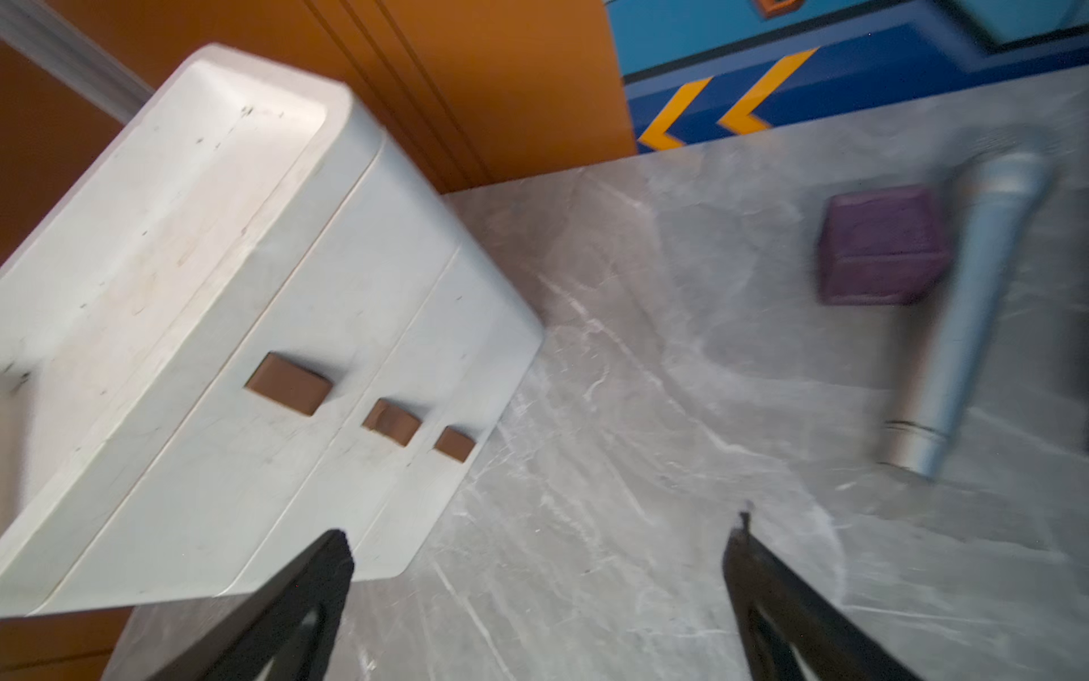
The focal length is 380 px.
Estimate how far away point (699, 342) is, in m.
0.323
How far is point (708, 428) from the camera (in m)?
0.294
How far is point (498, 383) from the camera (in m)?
0.352
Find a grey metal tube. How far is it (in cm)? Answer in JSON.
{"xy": [973, 306], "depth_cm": 23.2}
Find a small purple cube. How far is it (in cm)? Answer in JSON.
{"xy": [881, 244], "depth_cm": 24.6}
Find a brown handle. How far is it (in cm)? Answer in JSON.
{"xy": [290, 383], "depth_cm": 20.0}
